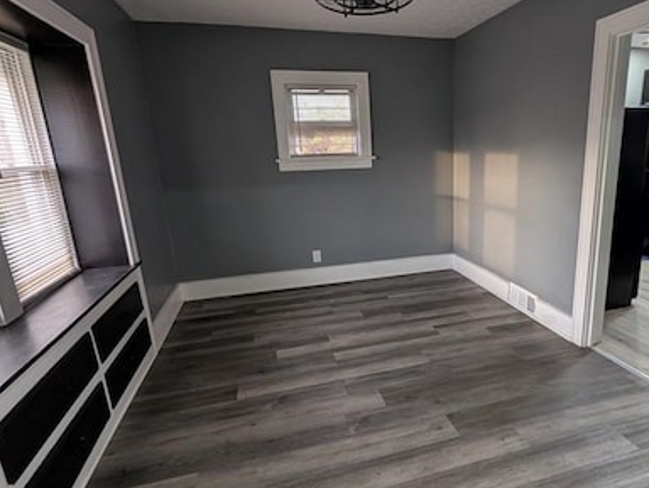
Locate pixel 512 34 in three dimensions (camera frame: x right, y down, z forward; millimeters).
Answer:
(1529, -1670, 3015)

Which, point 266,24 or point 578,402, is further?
point 266,24

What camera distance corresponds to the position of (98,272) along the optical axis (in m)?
2.84

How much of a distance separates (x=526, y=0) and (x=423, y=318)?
8.48 feet

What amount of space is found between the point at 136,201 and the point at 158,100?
1.15m

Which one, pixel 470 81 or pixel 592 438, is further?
pixel 470 81

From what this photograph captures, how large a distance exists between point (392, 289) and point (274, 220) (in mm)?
1362

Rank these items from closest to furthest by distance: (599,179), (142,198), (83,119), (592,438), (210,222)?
(592,438) → (599,179) → (83,119) → (142,198) → (210,222)

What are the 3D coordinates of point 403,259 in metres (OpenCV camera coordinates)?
(0.94, 0.17, 4.43)

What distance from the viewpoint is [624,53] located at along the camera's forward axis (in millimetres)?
2084

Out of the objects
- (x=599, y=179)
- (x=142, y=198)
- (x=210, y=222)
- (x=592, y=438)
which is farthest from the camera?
(x=210, y=222)

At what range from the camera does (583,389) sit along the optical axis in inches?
83.5

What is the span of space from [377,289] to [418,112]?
188 centimetres

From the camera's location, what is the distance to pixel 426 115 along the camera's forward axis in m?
4.12

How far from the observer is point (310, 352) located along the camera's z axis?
117 inches

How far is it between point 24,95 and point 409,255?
332 cm

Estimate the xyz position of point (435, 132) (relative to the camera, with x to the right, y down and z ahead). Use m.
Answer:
(1.23, -1.19, 4.18)

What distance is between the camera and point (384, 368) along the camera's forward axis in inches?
103

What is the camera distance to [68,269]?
2.78 m

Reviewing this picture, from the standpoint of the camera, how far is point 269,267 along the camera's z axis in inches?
168

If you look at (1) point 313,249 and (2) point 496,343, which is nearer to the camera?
(2) point 496,343

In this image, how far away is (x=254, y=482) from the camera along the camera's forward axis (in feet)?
6.10

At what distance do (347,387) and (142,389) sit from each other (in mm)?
1258
